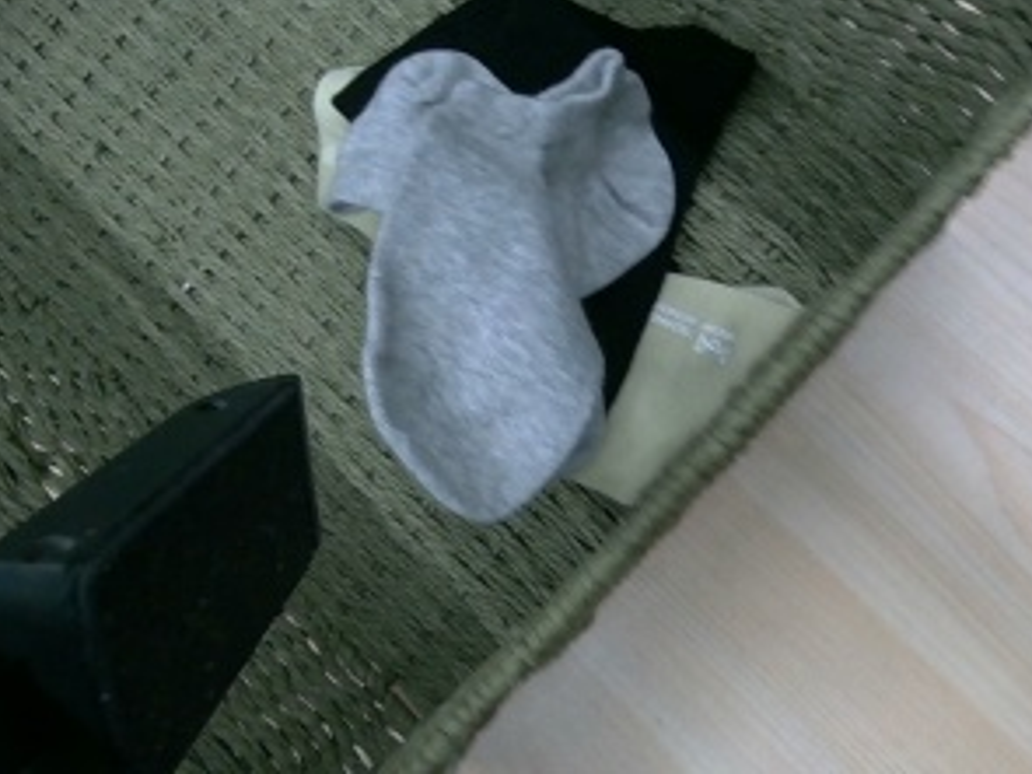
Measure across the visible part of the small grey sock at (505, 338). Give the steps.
True size ≈ 12.1 cm
Edge pixels: (501, 84), (509, 511)
Size in the image = sqrt((509 - 501)^2 + (511 - 84)^2) = 427 px
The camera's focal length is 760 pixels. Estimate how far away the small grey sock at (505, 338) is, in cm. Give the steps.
Distance = focal length * true size / size in the image = 760 * 12.1 / 427 = 21.5 cm
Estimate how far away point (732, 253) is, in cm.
26.6
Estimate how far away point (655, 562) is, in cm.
26.0
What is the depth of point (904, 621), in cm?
24.8
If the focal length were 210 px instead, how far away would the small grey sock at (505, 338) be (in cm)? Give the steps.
Distance = focal length * true size / size in the image = 210 * 12.1 / 427 = 6.0 cm
